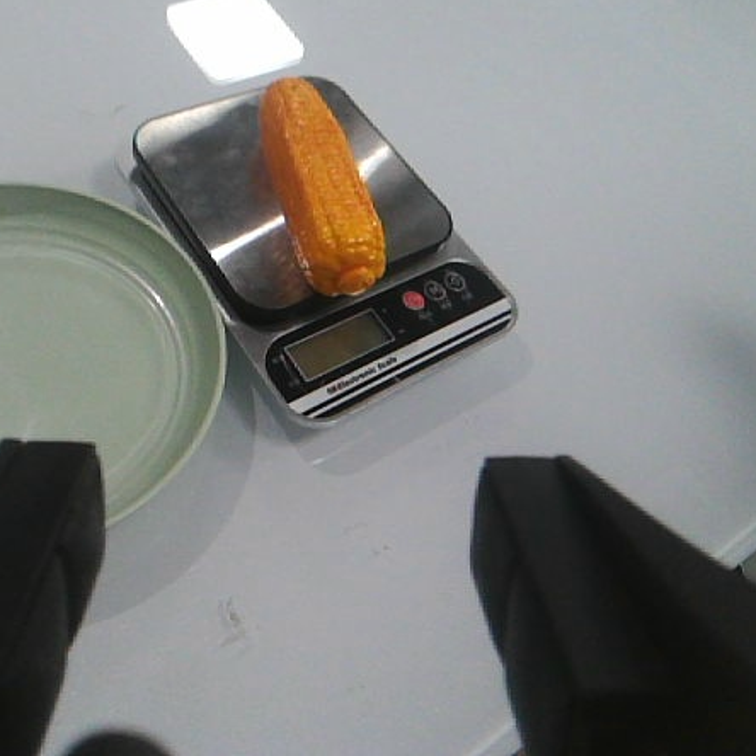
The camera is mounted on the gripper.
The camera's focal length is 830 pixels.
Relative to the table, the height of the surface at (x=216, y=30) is 0 mm.
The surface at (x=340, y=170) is 78 mm above the table.
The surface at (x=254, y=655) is 0 mm above the table.
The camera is 356 mm above the table.
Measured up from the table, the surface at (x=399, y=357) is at 24 mm.
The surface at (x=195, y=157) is 40 mm above the table.
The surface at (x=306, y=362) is 25 mm above the table.
